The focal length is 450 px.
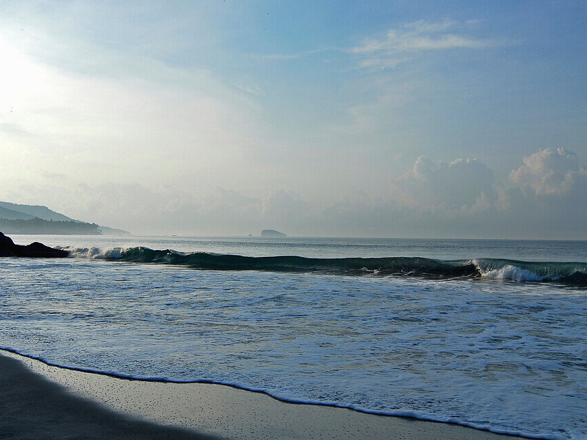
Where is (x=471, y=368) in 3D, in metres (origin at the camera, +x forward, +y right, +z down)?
(5.11, 2.01, 1.69)

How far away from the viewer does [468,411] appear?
3770 mm

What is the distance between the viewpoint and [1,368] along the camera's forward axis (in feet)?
15.4

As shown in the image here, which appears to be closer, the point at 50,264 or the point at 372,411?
the point at 372,411

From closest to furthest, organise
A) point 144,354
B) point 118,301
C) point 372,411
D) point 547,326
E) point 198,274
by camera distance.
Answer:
point 372,411, point 144,354, point 547,326, point 118,301, point 198,274

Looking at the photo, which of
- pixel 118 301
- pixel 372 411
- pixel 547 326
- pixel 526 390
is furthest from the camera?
pixel 118 301

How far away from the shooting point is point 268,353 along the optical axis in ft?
18.4

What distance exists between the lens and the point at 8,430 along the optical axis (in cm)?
305

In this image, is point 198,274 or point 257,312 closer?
point 257,312

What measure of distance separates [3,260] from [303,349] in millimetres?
26269

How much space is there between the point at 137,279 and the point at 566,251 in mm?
52207

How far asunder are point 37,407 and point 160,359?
67.4 inches

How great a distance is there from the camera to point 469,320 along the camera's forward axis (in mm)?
8352

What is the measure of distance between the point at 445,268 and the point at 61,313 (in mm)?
17126

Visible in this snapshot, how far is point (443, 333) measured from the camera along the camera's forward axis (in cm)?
705

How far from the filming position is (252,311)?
29.4 feet

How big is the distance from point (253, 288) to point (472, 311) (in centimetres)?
629

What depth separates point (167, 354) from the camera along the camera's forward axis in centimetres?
541

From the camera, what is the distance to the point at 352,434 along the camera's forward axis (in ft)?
10.6

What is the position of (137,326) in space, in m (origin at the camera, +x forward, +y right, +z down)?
(7.13, -2.51, 1.73)

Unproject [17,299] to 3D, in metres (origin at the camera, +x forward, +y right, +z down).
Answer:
(10.01, -6.29, 1.82)

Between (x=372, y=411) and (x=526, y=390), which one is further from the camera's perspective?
(x=526, y=390)

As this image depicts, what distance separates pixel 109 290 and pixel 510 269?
15833mm
